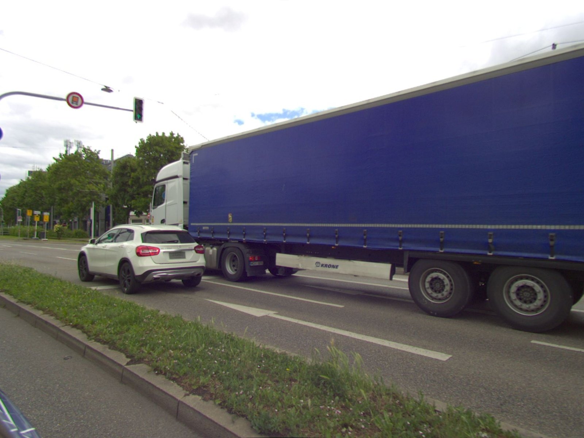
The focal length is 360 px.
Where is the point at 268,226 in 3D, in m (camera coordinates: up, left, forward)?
(-0.17, 0.60, 9.04)

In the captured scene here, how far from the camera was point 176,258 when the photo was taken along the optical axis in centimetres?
703

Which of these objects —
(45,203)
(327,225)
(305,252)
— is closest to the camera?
(327,225)

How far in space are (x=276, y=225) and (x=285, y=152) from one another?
173 centimetres

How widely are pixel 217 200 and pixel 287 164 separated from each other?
2901 millimetres

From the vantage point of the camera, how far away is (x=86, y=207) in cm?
5268

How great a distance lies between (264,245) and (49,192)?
213 feet

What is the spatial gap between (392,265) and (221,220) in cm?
529

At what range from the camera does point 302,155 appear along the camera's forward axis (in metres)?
8.34

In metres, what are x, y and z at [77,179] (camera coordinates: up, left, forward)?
(5.69, 31.86, 53.69)

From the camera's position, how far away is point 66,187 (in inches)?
2126

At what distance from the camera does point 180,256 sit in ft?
23.5

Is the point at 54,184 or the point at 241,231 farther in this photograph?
the point at 54,184

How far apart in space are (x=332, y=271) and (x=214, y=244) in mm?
2604

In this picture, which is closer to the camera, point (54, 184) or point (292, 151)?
point (292, 151)

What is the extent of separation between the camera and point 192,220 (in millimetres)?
11373

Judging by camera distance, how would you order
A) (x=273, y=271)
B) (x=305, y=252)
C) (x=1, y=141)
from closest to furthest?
(x=305, y=252) < (x=273, y=271) < (x=1, y=141)

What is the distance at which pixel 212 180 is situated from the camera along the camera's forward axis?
35.3 ft

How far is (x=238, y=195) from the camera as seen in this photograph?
984 centimetres

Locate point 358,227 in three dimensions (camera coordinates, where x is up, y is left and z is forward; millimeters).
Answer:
(-168, -1315, 7283)

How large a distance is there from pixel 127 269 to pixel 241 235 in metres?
3.02

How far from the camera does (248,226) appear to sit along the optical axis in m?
9.53
